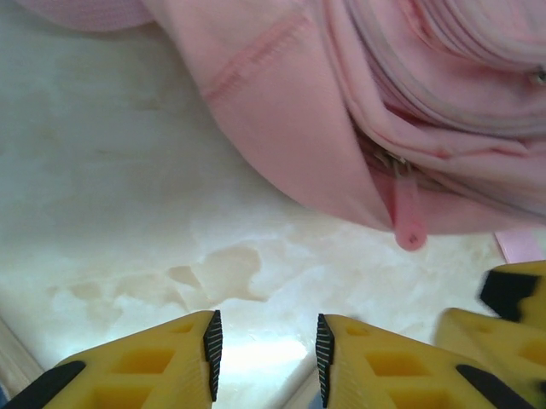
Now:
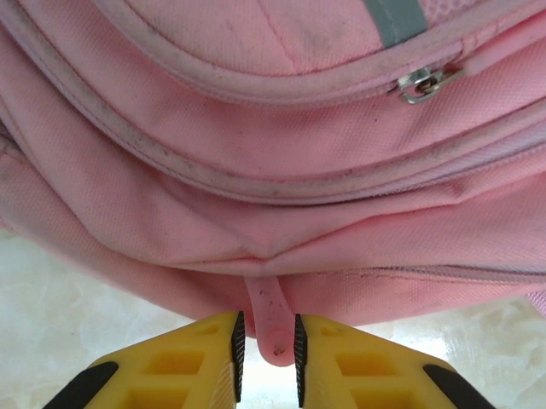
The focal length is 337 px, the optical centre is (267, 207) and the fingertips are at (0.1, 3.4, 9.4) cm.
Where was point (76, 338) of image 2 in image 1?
[187, 227]
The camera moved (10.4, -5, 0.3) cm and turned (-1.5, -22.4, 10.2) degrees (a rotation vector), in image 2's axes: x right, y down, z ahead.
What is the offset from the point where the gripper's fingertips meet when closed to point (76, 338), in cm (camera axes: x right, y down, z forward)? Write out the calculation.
Same point in image 1: (187, 227)
Lens distortion: small
Without the rotation = (187, 227) rotated by (1.5, 22.4, -10.2) degrees = (324, 220)
Parallax in x = 324 - 76 = 248 px
Pixels from centre = 324 - 267 = 57 px
Depth = (focal length · move right - pixels from centre · move ahead) / parallax = (337 · 10.4 - 57 · 0.3) / 248 = (3504.8 - 17.1) / 248 = 3487.7 / 248 = 14.1 cm
Right of the camera ≈ -8.2 cm
Down from the camera ≈ 5.5 cm
From the fingertips = (right, down, depth) - fingertips = (-8.2, 5.5, 14.1) - (0.1, 3.4, 9.4) = (-8.3, 2.1, 4.7) cm
Between the fingers? no
